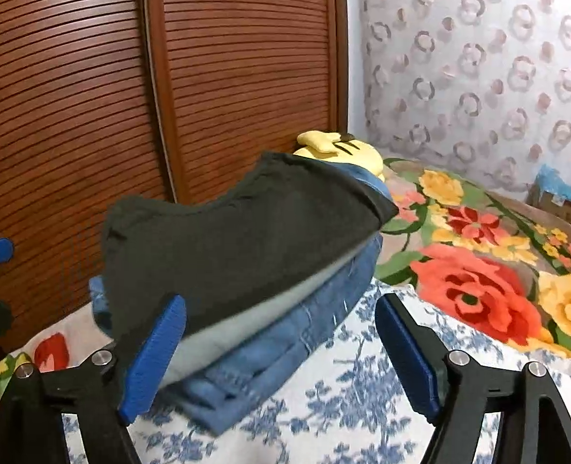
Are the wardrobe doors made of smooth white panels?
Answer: No, the wardrobe doors are brown and slatted.
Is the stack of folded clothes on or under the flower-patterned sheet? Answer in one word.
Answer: On
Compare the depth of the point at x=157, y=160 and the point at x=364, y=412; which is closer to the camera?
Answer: the point at x=364, y=412
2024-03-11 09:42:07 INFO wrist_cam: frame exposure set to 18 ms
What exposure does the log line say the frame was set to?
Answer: The log line says the frame exposure was set to 18 ms.
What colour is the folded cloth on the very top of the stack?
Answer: Very dark grey or black
